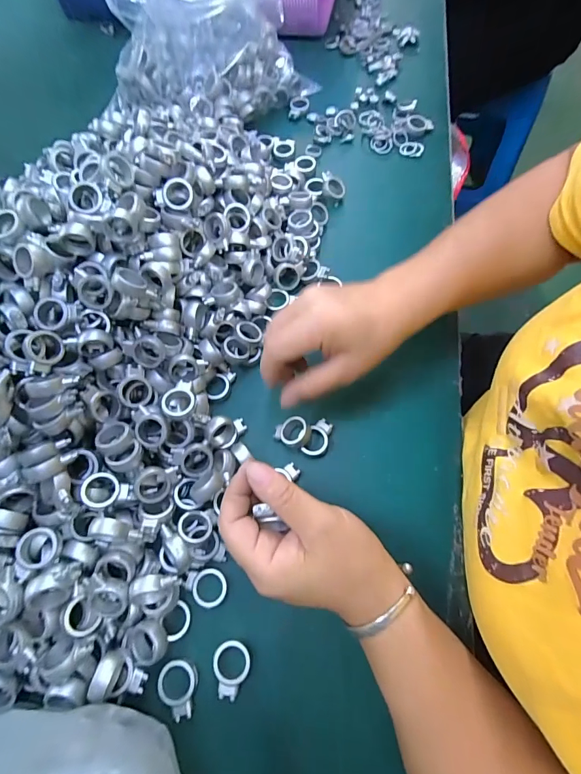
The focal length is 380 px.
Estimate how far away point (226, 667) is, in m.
0.256
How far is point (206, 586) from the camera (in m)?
0.278
